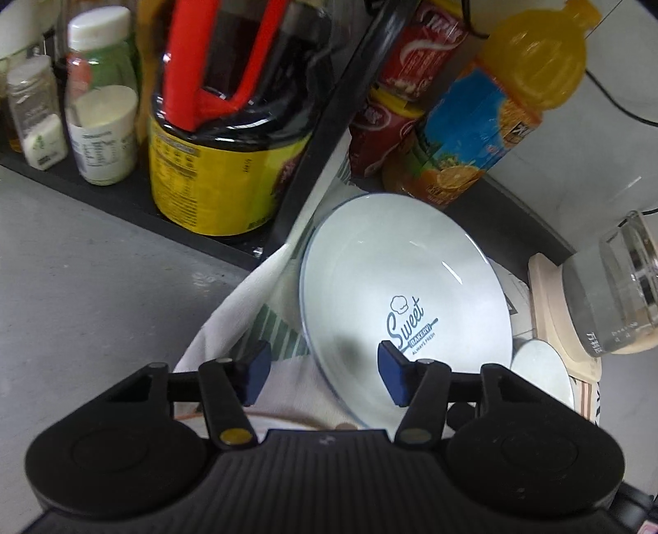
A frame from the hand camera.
pixel [295, 346] depth from viewpoint: 20 centimeters.
distance camera to pixel [87, 247]: 17 centimeters.
camera-to-pixel [399, 199] distance: 24 centimeters.
pixel [457, 498] camera range: 4 centimeters.
camera range to pixel [492, 140]: 20 centimeters.
line length pixel [295, 346] to pixel [87, 247]: 17 centimeters.
